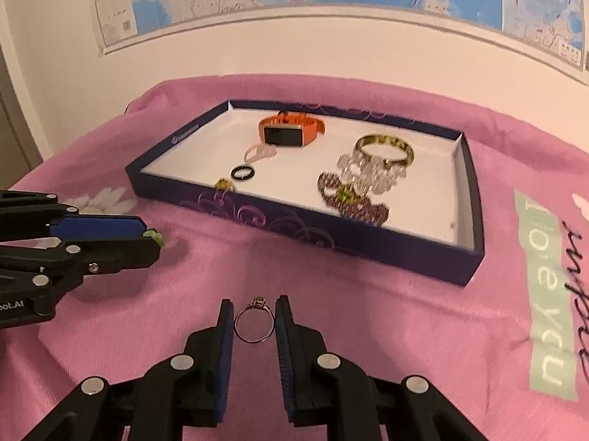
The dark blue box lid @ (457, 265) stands 3 cm high.
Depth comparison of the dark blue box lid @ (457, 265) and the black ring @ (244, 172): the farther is the black ring.
